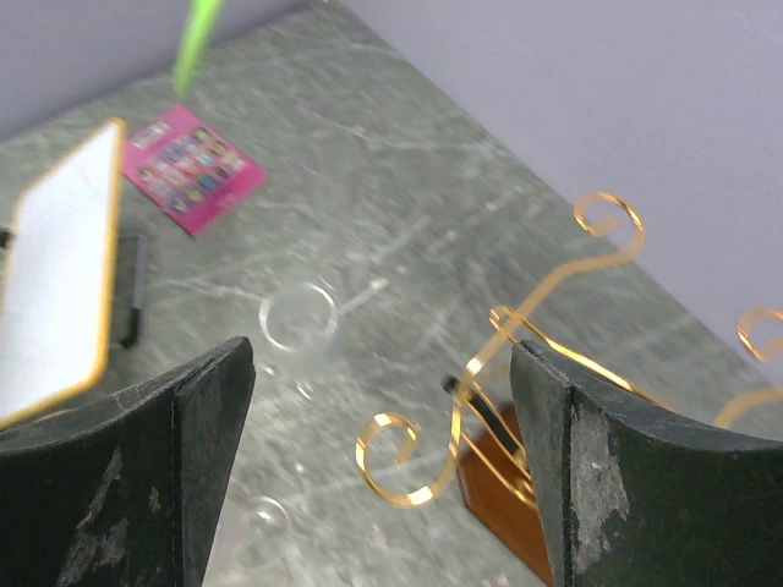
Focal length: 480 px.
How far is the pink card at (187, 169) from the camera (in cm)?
68.6
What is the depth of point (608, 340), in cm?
57.5
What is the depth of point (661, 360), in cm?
56.7
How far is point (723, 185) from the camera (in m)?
0.475
